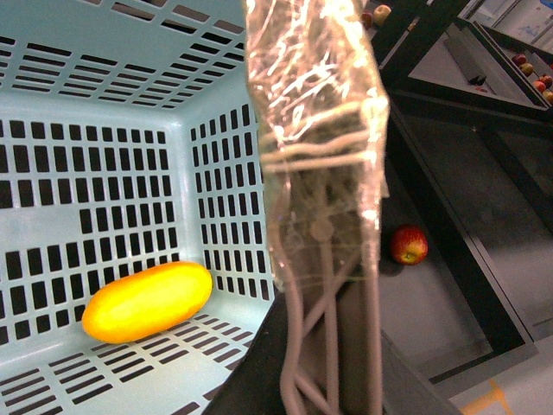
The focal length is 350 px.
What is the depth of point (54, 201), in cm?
28.3
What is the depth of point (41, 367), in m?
0.264
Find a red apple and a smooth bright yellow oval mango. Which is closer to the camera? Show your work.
Red apple: at (408, 244), depth ~ 71.8 cm
Smooth bright yellow oval mango: at (141, 304), depth ~ 28.5 cm
Compare the depths: 28.5 < 71.8
Answer: smooth bright yellow oval mango
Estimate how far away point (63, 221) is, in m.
0.288
